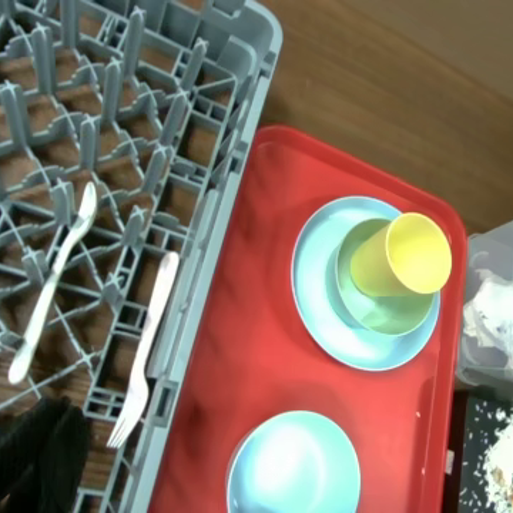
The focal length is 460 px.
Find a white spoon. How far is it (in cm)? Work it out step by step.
Location: (50, 285)
Edge pixels: (11, 383), (96, 190)
Size in the image = √((96 - 11)² + (383 - 190)²) = 211 px
True size ≈ 15.8 cm
Distance = focal length × true size / size in the image = 460 × 15.8 / 211 = 34.4 cm
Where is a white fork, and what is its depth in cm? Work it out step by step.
Location: (147, 349)
Edge pixels: (120, 447), (176, 253)
Size in the image = √((176 - 120)² + (447 - 253)²) = 202 px
True size ≈ 15.7 cm
Distance = focal length × true size / size in the image = 460 × 15.7 / 202 = 35.8 cm
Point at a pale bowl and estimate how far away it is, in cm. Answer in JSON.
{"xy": [371, 308], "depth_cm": 48.6}
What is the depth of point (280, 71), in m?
0.519
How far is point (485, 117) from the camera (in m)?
0.660
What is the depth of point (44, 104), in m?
0.398
